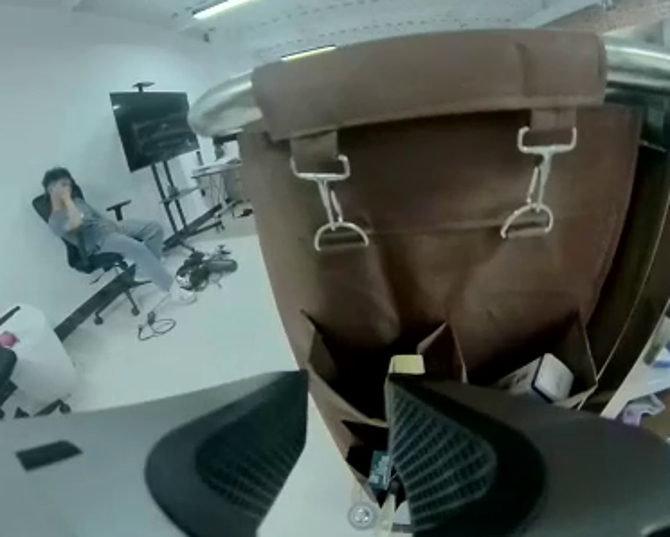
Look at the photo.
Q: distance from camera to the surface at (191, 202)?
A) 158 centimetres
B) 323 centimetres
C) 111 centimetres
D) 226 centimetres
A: B) 323 centimetres
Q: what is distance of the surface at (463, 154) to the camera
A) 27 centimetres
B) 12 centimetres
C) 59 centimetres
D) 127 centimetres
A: B) 12 centimetres
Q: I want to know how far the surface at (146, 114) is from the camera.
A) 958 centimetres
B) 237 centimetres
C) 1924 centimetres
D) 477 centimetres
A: B) 237 centimetres
